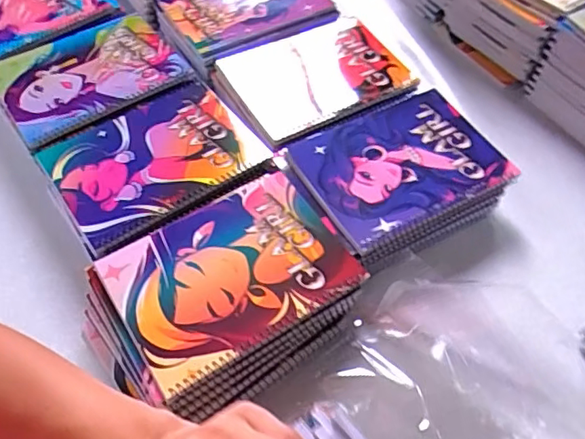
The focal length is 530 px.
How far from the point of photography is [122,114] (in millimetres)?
582

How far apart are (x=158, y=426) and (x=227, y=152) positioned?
0.321 meters

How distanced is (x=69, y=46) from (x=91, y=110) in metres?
0.113

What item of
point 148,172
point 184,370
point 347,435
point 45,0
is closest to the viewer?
point 347,435

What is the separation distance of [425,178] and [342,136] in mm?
98

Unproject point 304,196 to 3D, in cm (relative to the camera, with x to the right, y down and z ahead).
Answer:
(1.2, -2.3, 52.8)

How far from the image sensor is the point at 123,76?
0.623 meters

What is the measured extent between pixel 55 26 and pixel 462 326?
1.921ft

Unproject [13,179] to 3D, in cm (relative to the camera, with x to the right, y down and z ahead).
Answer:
(-31.2, -4.5, 60.4)

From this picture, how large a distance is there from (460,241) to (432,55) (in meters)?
0.331

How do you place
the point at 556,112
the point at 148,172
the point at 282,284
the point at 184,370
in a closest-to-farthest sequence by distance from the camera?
the point at 184,370
the point at 282,284
the point at 148,172
the point at 556,112

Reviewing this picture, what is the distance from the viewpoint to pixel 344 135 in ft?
1.854

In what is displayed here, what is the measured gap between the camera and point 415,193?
52.2 centimetres

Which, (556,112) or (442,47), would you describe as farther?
(442,47)

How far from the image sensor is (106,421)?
291 mm

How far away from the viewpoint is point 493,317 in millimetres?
497

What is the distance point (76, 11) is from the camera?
680mm

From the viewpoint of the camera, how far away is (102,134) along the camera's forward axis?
1.875 ft

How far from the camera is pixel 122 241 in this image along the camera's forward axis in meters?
0.494

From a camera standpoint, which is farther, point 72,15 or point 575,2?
point 72,15

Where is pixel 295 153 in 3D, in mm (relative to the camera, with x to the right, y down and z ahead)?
(3, -69, 557)

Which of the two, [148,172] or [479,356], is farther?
[148,172]

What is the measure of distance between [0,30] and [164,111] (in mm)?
251
